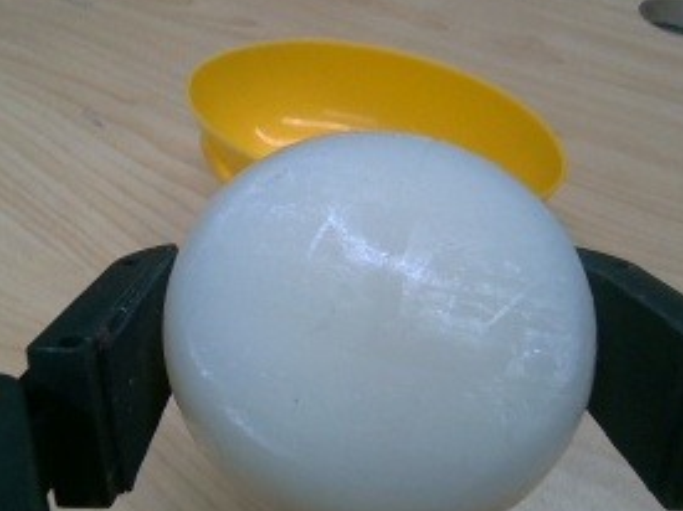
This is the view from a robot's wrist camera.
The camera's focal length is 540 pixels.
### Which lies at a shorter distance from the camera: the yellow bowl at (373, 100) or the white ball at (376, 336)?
the white ball

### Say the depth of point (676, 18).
34.9 cm

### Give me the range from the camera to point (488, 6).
33.4 cm

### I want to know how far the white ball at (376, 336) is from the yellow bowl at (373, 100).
15.2 cm

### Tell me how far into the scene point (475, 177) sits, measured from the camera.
8.6 cm

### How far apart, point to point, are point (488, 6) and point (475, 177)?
29.4 cm

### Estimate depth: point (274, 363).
7.3 cm

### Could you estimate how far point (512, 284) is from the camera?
7.7 cm

